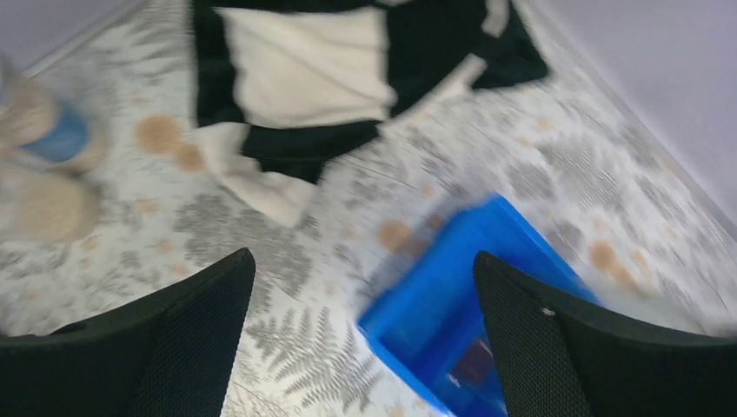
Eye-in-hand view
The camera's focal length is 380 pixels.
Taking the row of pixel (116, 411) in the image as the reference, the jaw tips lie above it.
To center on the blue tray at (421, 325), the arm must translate right.
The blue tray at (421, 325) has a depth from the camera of 42.6 centimetres.
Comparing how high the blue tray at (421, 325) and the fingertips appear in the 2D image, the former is lower.
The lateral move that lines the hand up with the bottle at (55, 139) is 26.0 centimetres left.
